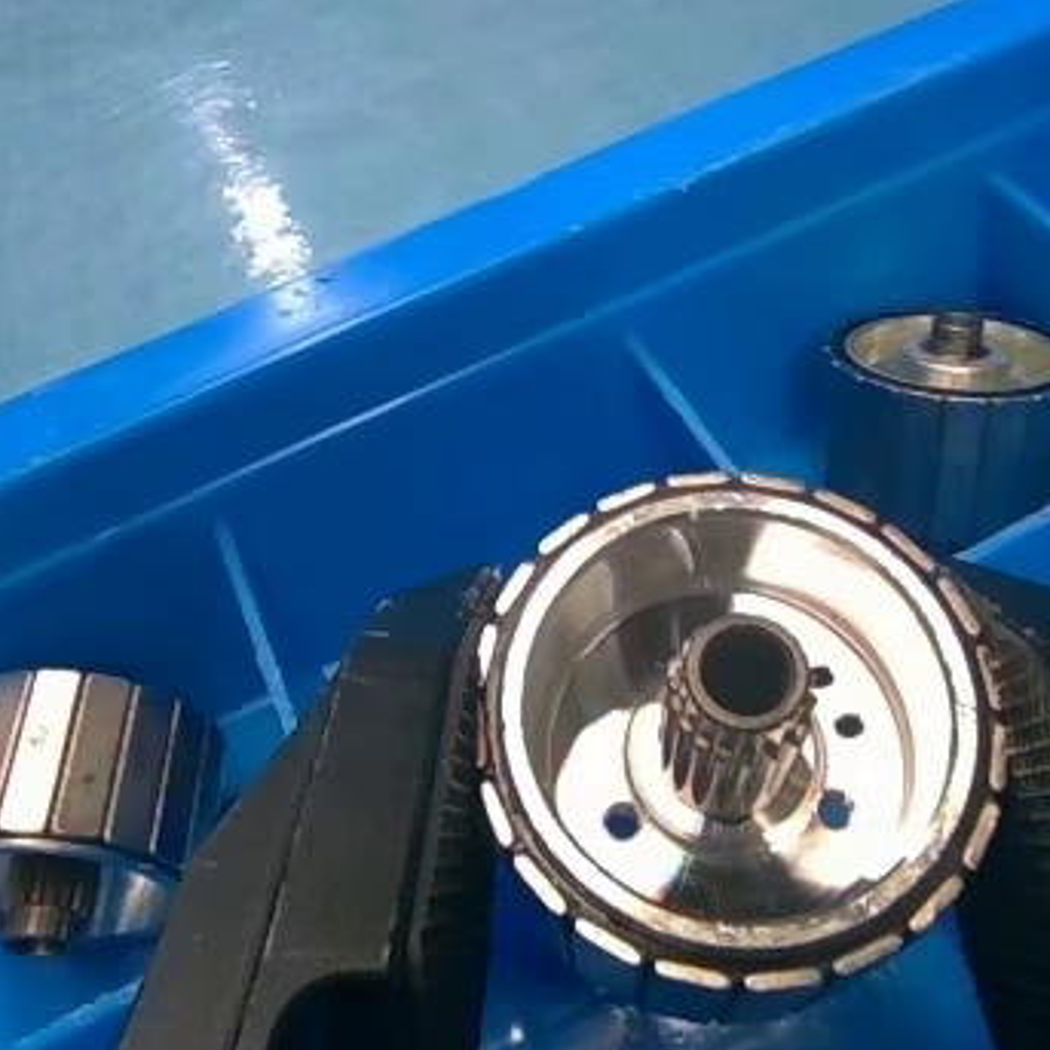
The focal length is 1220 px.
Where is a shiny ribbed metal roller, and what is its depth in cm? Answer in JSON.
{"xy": [65, 794], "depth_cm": 12.1}
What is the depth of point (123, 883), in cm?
12.9
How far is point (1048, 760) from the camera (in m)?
0.075
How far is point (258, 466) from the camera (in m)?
0.129
